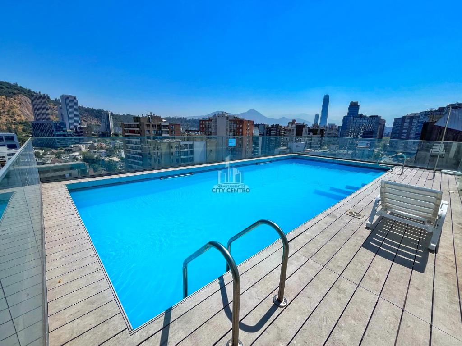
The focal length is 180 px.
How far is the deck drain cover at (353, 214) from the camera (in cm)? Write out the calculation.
Edges: (346, 212), (362, 216)
Actual size ~ 30.3 cm
Apparent size = sqrt((362 - 346)**2 + (216 - 212)**2) = 16 px
Depth = focal length * actual size / apparent size = 180 * 30.3 / 16 = 340.9 cm
